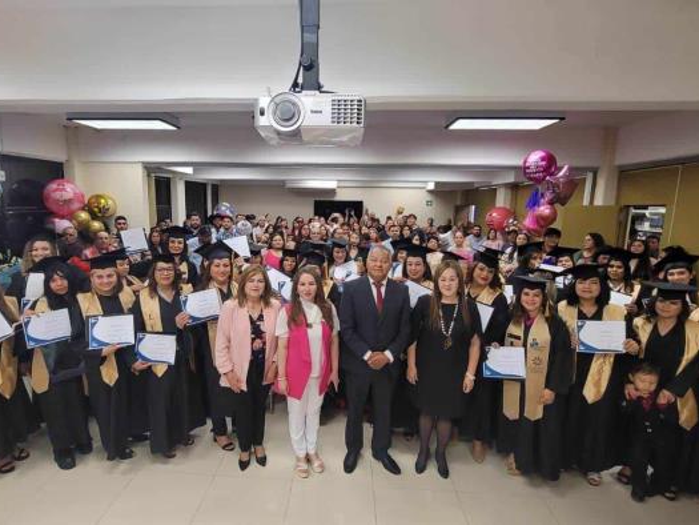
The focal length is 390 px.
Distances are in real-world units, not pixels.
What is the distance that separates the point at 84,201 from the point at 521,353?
21.7 feet

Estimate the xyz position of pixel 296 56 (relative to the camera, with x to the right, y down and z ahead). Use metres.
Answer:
(-0.40, -1.50, 2.80)

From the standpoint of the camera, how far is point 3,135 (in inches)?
198

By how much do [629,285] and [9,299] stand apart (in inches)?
194

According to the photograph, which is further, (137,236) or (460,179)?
(460,179)

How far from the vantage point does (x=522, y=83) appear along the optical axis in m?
2.85

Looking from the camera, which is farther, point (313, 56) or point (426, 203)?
point (426, 203)

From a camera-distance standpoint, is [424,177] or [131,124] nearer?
[131,124]

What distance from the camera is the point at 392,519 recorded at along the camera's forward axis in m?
2.50

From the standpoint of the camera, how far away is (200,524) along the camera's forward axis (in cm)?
233

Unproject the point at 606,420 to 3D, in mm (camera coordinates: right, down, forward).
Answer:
(1762, 1092, 2854)

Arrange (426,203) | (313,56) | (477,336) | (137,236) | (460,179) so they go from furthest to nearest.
1. (426,203)
2. (460,179)
3. (137,236)
4. (477,336)
5. (313,56)

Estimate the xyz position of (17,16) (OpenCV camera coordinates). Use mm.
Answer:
(-2446, -1810, 2662)

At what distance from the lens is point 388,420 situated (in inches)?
114

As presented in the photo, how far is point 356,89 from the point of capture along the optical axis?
9.33 ft

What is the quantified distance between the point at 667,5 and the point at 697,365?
236 centimetres

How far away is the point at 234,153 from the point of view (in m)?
6.51

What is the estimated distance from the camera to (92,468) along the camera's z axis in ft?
8.91

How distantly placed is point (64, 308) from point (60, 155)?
4.98 metres

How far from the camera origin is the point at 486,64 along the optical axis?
9.31ft

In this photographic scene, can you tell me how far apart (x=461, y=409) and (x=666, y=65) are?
2.74m

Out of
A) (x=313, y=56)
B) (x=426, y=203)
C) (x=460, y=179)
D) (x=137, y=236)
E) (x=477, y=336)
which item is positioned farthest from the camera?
(x=426, y=203)

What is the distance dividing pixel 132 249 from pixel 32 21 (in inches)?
92.7
